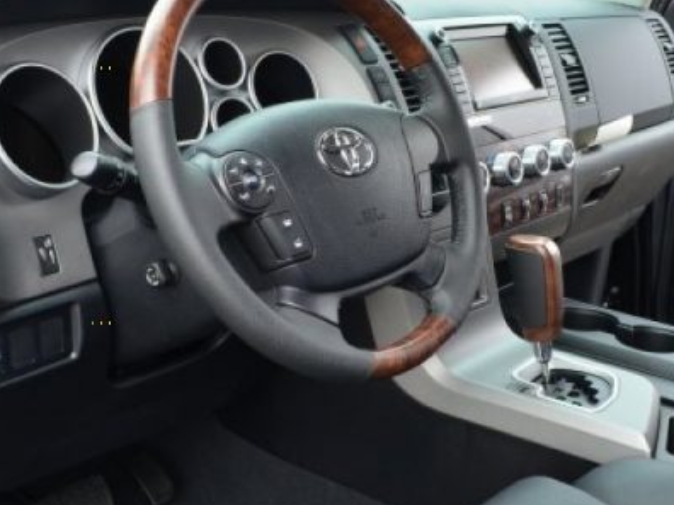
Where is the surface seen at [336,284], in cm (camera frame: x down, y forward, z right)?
(4, 149, 0)

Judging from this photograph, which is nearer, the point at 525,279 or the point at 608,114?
the point at 525,279

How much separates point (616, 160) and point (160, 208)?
164 cm

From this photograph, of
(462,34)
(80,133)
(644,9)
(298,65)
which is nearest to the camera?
(80,133)

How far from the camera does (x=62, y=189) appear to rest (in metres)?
1.60

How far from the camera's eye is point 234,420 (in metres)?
2.34

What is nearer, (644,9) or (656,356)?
(656,356)

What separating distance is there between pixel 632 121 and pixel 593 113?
0.63 feet

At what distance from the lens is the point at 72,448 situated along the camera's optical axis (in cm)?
189

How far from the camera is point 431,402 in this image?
201 centimetres

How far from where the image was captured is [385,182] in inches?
60.9

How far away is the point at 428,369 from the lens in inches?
79.2

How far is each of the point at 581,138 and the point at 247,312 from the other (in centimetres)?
147

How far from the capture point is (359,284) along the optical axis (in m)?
1.52

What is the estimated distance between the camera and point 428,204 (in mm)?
1613

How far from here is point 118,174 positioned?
4.70 ft

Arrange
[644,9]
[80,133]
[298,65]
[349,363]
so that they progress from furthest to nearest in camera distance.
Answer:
[644,9] → [298,65] → [80,133] → [349,363]

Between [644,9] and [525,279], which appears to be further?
[644,9]

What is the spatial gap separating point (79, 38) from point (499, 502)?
88 centimetres

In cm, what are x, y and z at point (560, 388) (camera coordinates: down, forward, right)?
(25, 202, 40)

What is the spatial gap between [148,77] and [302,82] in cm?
68

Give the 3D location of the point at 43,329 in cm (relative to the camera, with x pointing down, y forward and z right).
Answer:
(11, 163, -41)

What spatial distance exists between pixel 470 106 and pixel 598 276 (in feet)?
3.19
